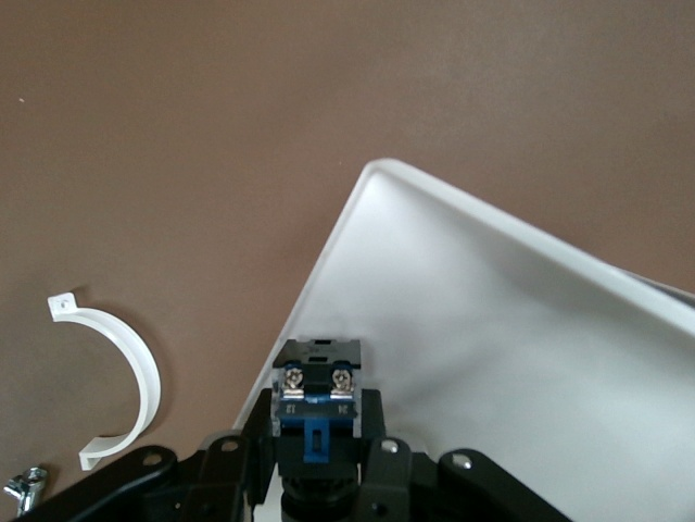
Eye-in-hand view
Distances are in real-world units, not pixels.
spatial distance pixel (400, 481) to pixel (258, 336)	329 millimetres
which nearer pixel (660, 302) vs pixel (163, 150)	Pixel (660, 302)
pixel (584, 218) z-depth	344 millimetres
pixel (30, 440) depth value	484 millimetres
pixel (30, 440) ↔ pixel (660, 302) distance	619 millimetres
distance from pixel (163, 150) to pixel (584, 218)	380 millimetres
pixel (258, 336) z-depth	412 millimetres
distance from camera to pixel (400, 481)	100 millimetres
